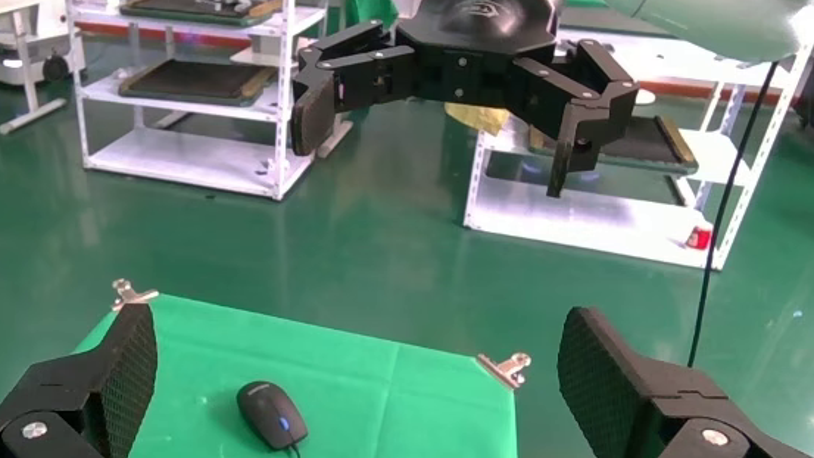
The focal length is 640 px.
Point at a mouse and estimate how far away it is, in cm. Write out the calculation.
Pixel: (268, 410)
Opposite edges: (249, 384), (294, 444)
Size in the image = √((294 - 249)² + (444 - 384)²) = 75 px
Real size ≈ 9.5 cm
Distance from the camera = focal length × real size / size in the image = 640 × 9.5 / 75 = 81.1 cm
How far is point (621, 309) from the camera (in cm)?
237.3
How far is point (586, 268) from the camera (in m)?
2.61
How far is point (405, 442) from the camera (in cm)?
79.6
